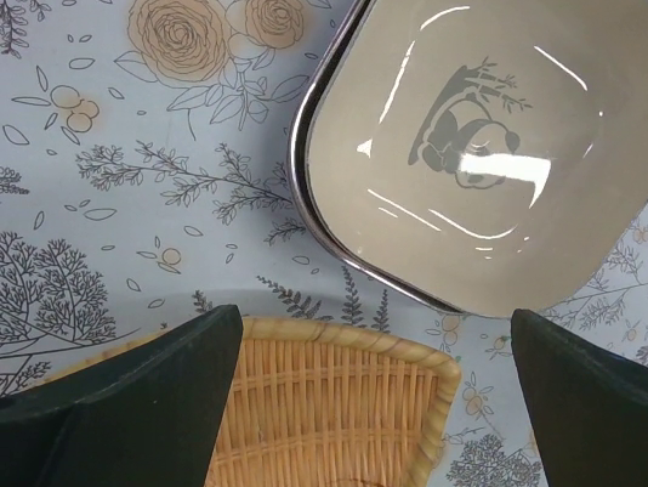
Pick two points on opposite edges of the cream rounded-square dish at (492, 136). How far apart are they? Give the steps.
True span: about 14.5 cm
Edges: (351, 44), (646, 200)
Span in the image = sqrt((646 - 351)^2 + (200 - 44)^2) = 334 px
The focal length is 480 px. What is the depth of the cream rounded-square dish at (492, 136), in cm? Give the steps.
Depth = focal length * true span / span in the image = 480 * 14.5 / 334 = 20.8 cm
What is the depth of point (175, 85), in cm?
19.6
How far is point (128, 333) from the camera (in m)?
0.203
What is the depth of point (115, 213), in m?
0.194
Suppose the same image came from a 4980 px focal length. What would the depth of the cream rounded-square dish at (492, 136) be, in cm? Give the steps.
Depth = focal length * true span / span in the image = 4980 * 14.5 / 334 = 216.2 cm
